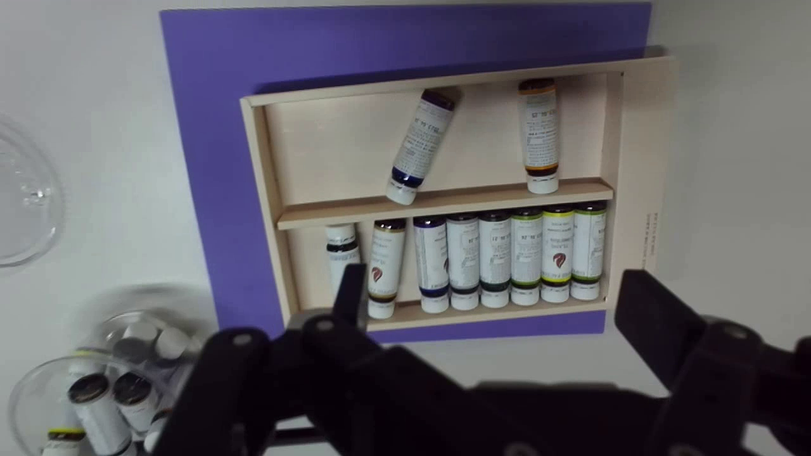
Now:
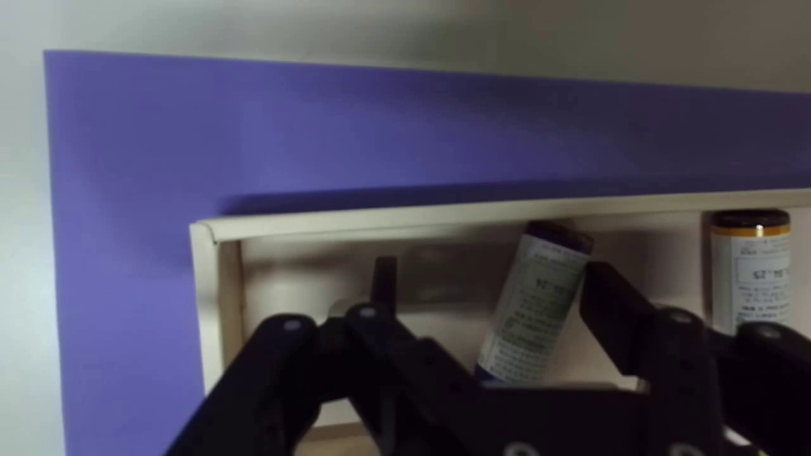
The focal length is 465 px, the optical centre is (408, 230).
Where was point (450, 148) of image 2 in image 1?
[371, 51]
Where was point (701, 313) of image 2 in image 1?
[518, 139]
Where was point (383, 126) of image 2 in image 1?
[334, 40]
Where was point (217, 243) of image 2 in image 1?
[252, 107]
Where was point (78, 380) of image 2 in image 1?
[199, 178]
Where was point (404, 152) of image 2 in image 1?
[346, 54]
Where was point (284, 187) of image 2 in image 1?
[286, 76]
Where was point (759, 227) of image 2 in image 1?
[535, 88]
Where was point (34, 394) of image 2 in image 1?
[180, 185]
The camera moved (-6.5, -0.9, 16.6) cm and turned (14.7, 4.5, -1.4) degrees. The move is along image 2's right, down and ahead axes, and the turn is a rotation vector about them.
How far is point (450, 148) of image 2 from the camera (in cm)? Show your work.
Same point in image 1: (371, 51)
Lens distortion: small
With the camera's turn undone = (371, 51) rotated by (-14.7, -4.5, 1.4) degrees = (340, 176)
Parallax in x = 340 - 450 = -110 px
Pixels from centre = 340 - 408 = -68 px
Depth = (focal length × move right - pixels from centre × move ahead) / parallax = (465 × (-6.5) - (-68) × 16.6) / (-110) = (-3022.5 - (-1128.8)) / (-110) = -1893.7 / (-110) = 17.2 cm
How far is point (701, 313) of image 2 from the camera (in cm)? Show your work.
Same point in image 1: (518, 139)
Lens distortion: small
With the camera's turn undone = (518, 139) rotated by (-14.7, -4.5, 1.4) degrees = (479, 262)
Parallax in x = 479 - 701 = -222 px
Pixels from centre = 479 - 408 = 71 px
Depth = (focal length × move right - pixels from centre × move ahead) / parallax = (465 × (-6.5) - 71 × 16.6) / (-222) = (-3022.5 - 1178.6) / (-222) = -4201.1 / (-222) = 18.9 cm
